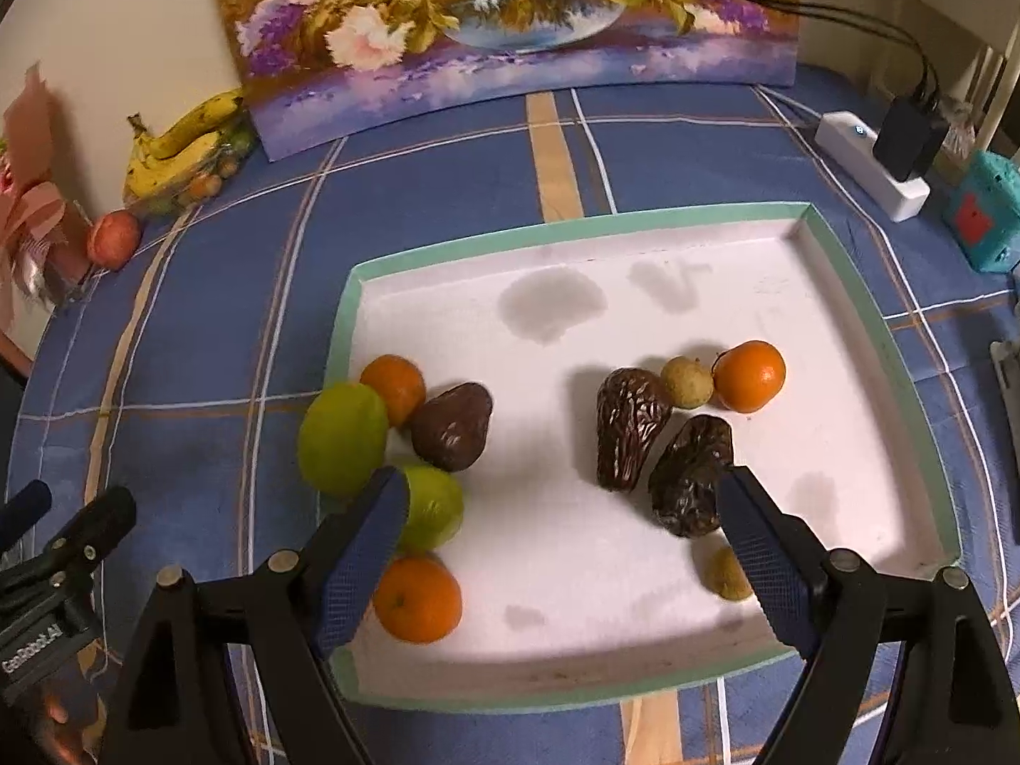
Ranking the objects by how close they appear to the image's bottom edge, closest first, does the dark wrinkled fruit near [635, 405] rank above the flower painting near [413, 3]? yes
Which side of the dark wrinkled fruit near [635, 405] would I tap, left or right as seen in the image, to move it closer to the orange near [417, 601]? right
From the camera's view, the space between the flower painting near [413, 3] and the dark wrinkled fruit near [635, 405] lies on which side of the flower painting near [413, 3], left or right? right
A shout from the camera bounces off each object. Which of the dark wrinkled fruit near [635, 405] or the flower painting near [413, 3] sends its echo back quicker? the dark wrinkled fruit
